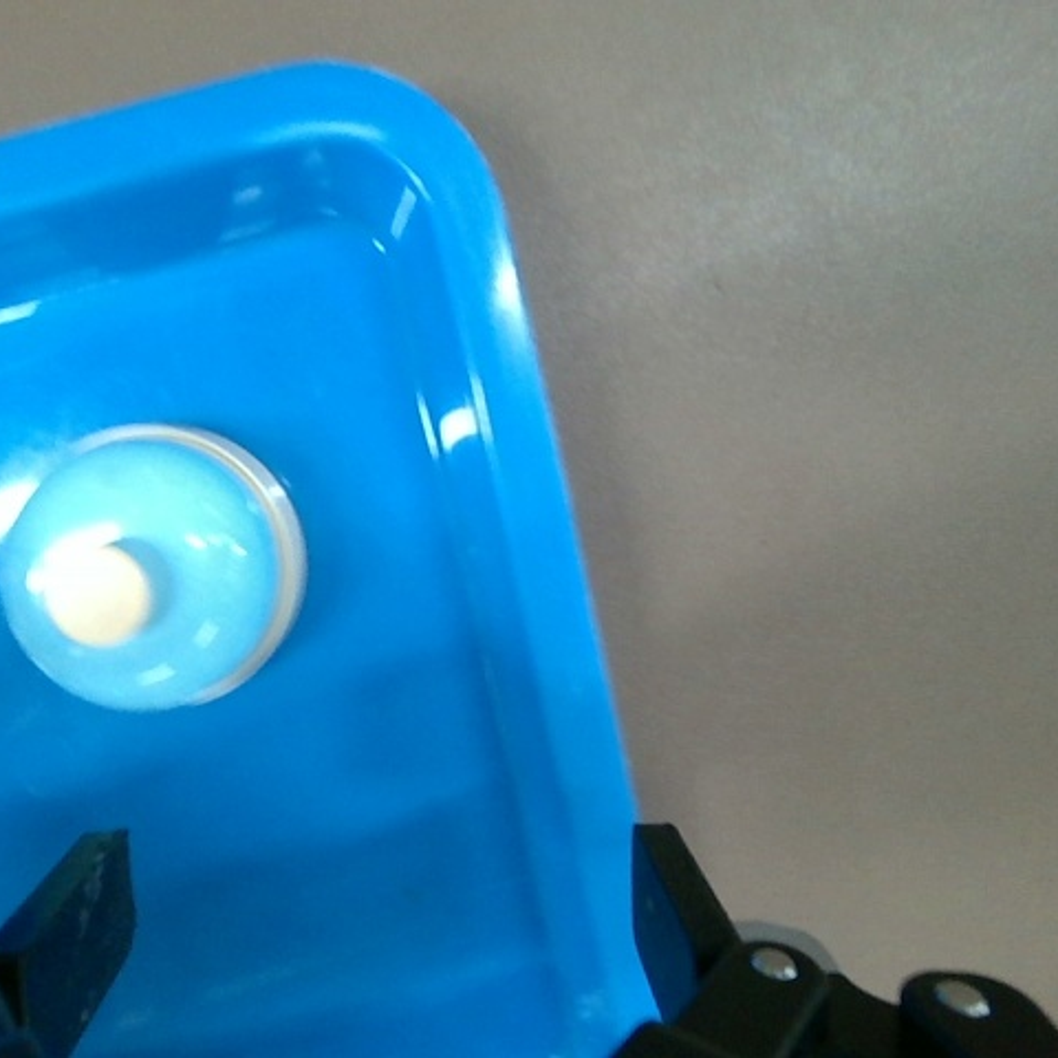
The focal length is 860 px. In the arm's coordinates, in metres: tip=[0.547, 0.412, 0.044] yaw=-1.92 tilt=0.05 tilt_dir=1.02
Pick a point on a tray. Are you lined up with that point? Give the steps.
Tray: pixel (380, 836)
Where the gripper would land: (400, 752)
Error right in the image ≈ -0.005 m
Error up in the image ≈ -0.022 m
Image right, in the arm's axes = (cos(yaw), sin(yaw)) = (cos(-1.92), sin(-1.92)) = (-0.342, -0.940)
Image up, in the arm's axes = (-sin(yaw), cos(yaw)) = (0.940, -0.342)
Move = error right × image right + error up × image up = -0.005 × (-0.342, -0.940) + (-0.022) × (0.940, -0.342) = (-0.019, 0.012) m
Target = tip + move = (0.547, 0.412) + (-0.019, 0.012) = (0.528, 0.424) m
Length of the move = √((-0.019)² + 0.012²) = 0.022 m
Lined up (within 0.02 m)? 0.022 ≥ 0.02, so no
